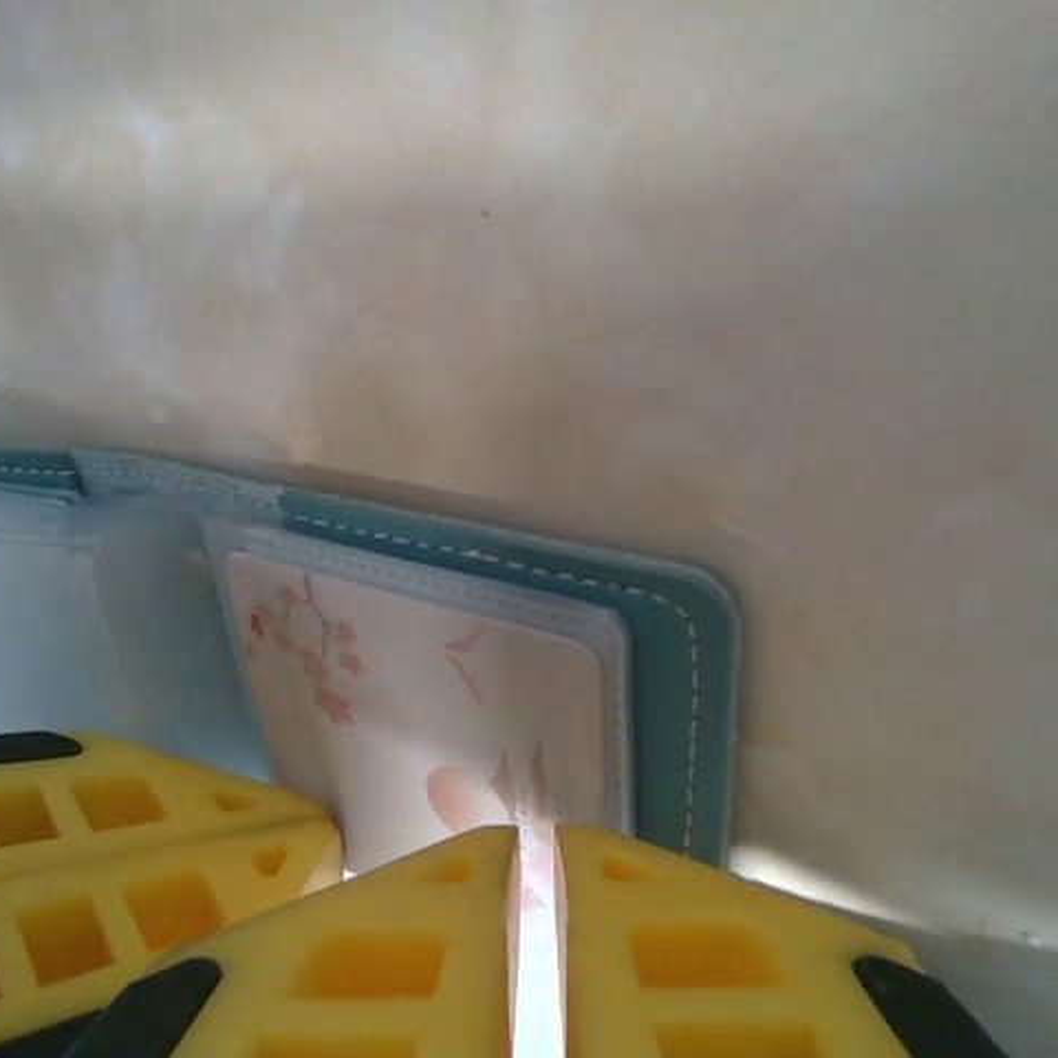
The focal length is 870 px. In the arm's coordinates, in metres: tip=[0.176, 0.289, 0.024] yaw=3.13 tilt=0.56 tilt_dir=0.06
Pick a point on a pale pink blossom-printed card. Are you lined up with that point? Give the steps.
Pale pink blossom-printed card: pixel (413, 688)
Going straight down, the gripper lands at: (572, 823)
Offset right in the picture ≈ -0.021 m
Offset up in the picture ≈ 0.011 m
Picture right, in the arm's axes = (cos(yaw), sin(yaw)) = (cos(3.13), sin(3.13)) = (-1.000, 0.012)
Picture up, in the arm's axes = (-sin(yaw), cos(yaw)) = (-0.012, -1.000)
Move = offset right × picture right + offset up × picture up = -0.021 × (-1.000, 0.012) + 0.011 × (-0.012, -1.000) = (0.021, -0.011) m
Target = tip + move = (0.176, 0.289) + (0.021, -0.011) = (0.197, 0.278) m
Length of the move = √(0.021² + (-0.011)²) = 0.024 m
Lined up (within 0.02 m)? 0.024 ≥ 0.02, so no
